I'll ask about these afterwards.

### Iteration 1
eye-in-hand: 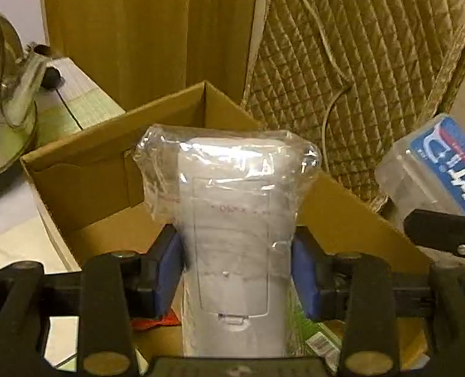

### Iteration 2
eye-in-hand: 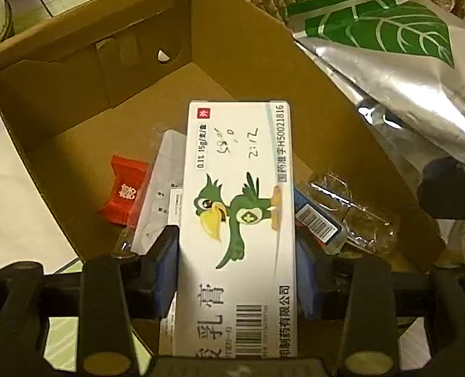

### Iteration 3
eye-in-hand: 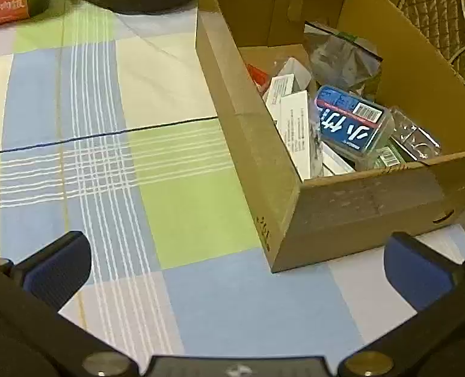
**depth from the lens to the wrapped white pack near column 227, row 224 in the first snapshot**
It's roughly 14.0 cm from the lens.

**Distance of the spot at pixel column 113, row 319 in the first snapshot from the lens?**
I'd say 7.8 cm.

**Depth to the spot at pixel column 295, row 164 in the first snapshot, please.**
Somewhere near 13.7 cm.

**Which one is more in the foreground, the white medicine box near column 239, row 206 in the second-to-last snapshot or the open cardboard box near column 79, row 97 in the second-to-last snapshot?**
The white medicine box, I think.

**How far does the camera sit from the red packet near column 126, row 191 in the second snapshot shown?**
The red packet near column 126, row 191 in the second snapshot shown sits about 37.0 cm away.

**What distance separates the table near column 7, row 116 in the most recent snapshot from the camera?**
Estimated at 47.8 cm.

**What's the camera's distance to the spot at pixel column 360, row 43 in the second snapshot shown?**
It's roughly 17.0 cm from the lens.

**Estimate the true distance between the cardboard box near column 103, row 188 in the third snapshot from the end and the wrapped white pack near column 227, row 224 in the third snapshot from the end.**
The distance is about 34.9 cm.

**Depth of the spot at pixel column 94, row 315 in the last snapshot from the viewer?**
35.8 cm from the camera.

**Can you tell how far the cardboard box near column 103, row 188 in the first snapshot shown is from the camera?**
Its depth is about 46.2 cm.

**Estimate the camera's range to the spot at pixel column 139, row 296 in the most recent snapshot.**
I'd estimate 37.5 cm.

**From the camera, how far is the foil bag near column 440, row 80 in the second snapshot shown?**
Close to 15.6 cm.

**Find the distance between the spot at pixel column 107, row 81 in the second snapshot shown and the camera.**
41.2 cm from the camera.

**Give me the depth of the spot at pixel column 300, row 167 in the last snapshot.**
Somewhere near 36.9 cm.

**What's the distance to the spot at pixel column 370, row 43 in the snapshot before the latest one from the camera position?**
The depth is 16.9 cm.

